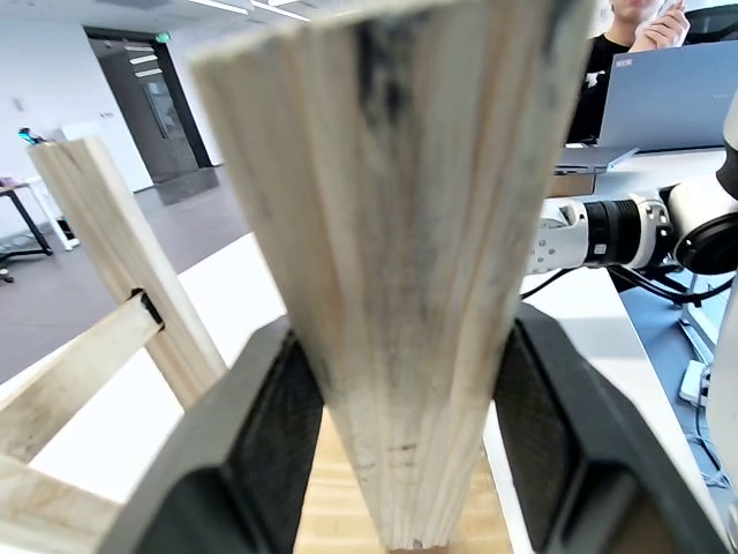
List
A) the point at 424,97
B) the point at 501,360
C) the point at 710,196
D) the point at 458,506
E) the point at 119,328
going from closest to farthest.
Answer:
the point at 424,97 < the point at 501,360 < the point at 458,506 < the point at 119,328 < the point at 710,196

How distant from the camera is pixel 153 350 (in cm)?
21.4

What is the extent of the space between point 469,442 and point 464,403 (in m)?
0.018

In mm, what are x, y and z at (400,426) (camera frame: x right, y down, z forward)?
(3, 33, 86)

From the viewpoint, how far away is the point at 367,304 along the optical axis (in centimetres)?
6.3

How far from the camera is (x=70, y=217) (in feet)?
0.596

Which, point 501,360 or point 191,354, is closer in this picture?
point 501,360

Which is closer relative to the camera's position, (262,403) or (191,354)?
(262,403)

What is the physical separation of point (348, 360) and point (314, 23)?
0.055 m

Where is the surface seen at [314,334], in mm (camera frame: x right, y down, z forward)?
(-15, 8, 68)

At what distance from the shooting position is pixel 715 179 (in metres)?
0.275

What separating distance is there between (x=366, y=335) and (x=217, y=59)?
0.157ft

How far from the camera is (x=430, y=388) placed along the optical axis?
0.078 meters

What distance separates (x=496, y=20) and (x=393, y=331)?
0.049 meters

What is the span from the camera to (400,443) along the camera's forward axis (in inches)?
3.58

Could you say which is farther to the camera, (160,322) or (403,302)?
(160,322)

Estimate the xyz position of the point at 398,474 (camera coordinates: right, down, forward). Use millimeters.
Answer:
(3, 52, 101)

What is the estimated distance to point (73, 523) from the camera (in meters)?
0.121

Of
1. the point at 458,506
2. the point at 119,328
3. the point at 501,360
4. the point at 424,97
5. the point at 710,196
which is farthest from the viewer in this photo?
the point at 710,196

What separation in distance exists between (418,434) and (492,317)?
0.040m

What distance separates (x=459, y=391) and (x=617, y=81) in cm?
111.1

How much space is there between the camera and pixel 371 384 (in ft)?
0.250

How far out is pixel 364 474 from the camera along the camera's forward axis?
0.100m
